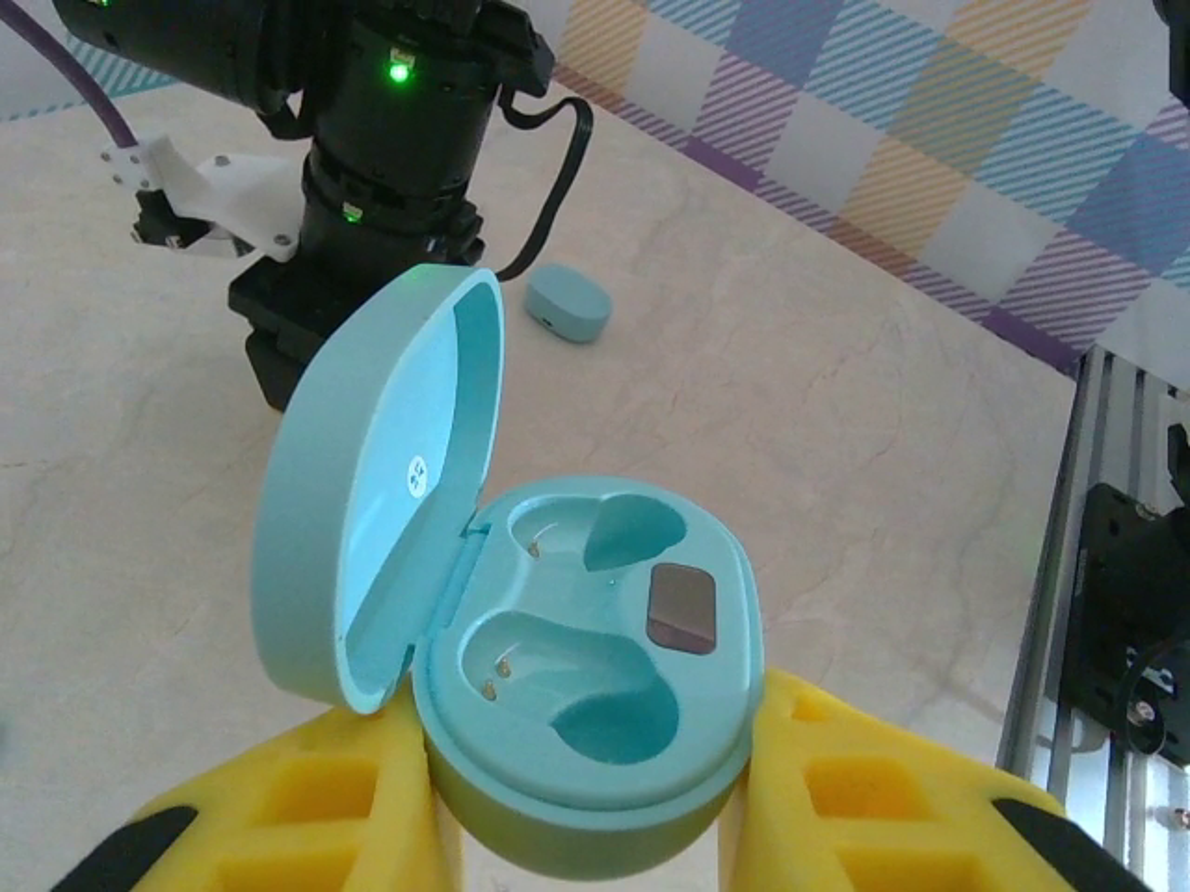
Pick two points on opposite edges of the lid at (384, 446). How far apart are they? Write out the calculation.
Actual size ≈ 4.9 cm
Edges: (305, 695), (441, 267)
Size in pixels = √((441 - 305)² + (695 - 267)²) = 449 px
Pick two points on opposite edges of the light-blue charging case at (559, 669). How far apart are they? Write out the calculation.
Actual size ≈ 5.6 cm
Edges: (299, 387), (705, 827)
Size in pixels = √((705 - 299)² + (827 - 387)²) = 599 px
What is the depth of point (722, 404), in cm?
47.9
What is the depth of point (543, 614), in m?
0.087
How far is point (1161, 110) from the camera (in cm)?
56.0
